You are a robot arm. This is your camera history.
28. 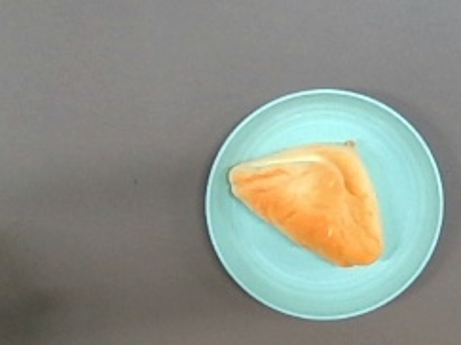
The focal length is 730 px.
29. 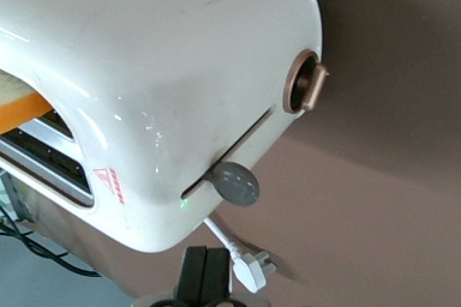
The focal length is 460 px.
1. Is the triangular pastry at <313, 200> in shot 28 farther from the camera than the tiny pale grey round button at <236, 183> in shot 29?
yes
